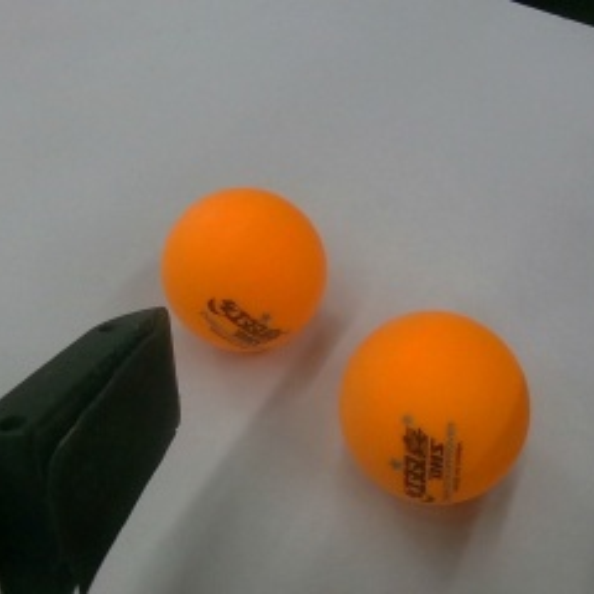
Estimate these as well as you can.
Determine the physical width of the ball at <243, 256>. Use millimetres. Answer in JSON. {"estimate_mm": 37}
